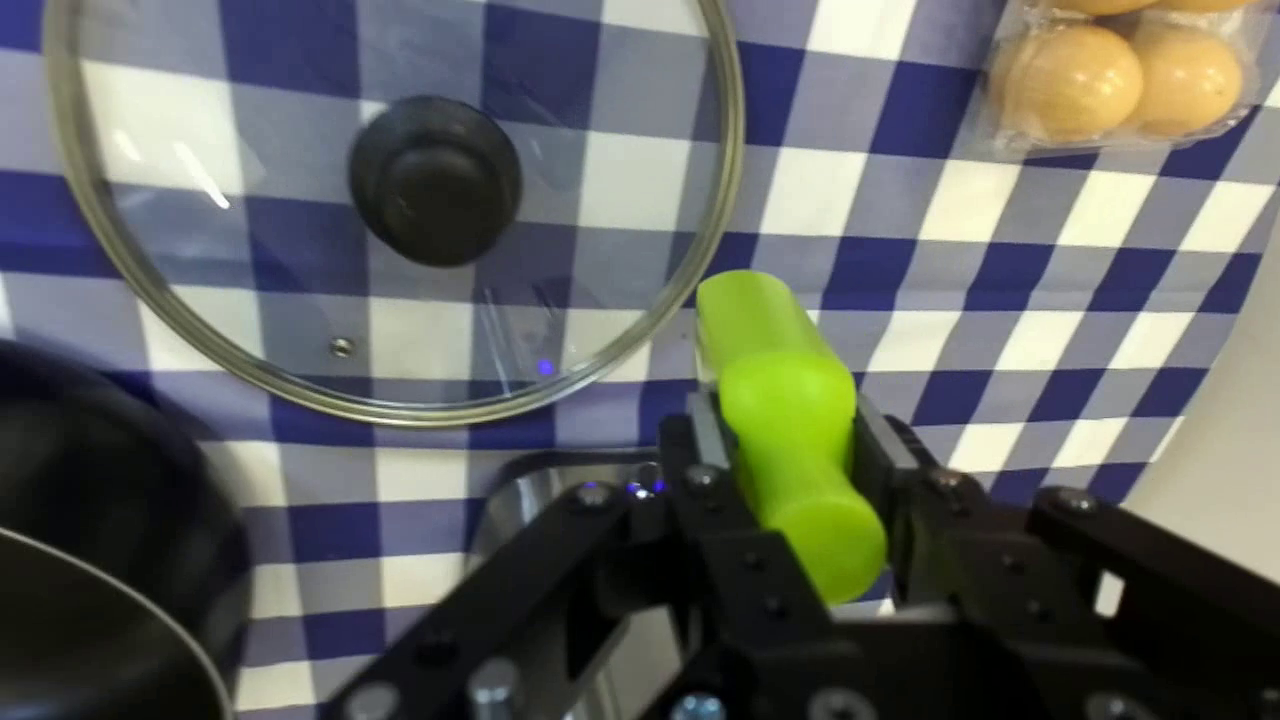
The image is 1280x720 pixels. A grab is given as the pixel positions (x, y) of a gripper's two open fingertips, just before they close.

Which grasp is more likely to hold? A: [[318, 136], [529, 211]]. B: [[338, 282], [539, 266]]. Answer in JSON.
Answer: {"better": "A", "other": "slips"}

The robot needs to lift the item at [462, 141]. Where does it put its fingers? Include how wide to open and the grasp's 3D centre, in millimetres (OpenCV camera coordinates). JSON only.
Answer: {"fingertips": [[319, 170], [540, 168]], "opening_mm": 77, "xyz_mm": [-75, -69, 266]}

